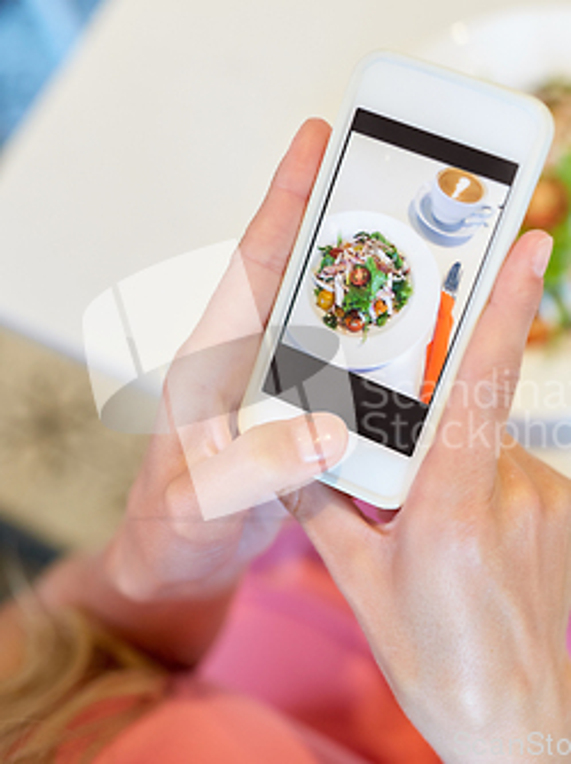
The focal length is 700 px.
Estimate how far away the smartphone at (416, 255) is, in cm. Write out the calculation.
Edges: (470, 77), (321, 482)
Physical size parallel to the image plane ≈ 19.6 cm
Size in the image = √((470 − 321)² + (482 − 77)²) = 432 px
Depth = focal length × physical size / size in the image = 700 × 19.6 / 432 = 31.8 cm
